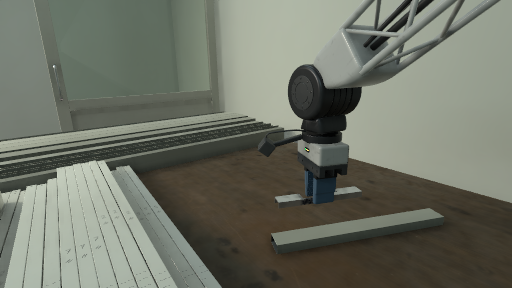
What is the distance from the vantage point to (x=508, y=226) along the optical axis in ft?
1.976

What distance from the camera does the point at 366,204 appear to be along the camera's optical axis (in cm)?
71.1

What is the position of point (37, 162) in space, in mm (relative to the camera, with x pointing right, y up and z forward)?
(-699, -59, 897)

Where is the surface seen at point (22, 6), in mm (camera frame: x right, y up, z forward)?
(-1672, 985, 2009)

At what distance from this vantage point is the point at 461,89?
91.2 centimetres

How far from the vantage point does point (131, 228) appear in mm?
482

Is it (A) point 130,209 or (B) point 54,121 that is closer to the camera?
(A) point 130,209

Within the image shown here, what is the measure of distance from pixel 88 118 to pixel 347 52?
5.568ft

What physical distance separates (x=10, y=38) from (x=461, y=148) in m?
2.774

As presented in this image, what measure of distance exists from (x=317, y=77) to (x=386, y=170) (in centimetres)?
64.2

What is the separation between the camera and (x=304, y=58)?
1.423 m

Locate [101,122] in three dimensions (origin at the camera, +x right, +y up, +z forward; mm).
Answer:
(-937, 130, 1701)

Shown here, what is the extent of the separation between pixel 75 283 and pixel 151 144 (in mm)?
738

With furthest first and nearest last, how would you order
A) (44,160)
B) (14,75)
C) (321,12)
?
(14,75)
(321,12)
(44,160)

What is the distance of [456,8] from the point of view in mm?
282

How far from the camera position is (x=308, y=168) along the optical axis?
1.651 feet

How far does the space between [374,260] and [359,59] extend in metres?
0.361

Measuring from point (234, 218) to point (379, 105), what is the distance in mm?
810

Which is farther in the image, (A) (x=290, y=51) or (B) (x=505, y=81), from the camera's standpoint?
(A) (x=290, y=51)

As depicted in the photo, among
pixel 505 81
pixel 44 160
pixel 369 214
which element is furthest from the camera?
pixel 44 160

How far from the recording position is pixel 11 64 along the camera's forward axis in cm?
203.5

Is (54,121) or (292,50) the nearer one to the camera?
(292,50)

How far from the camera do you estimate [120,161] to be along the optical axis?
915 mm
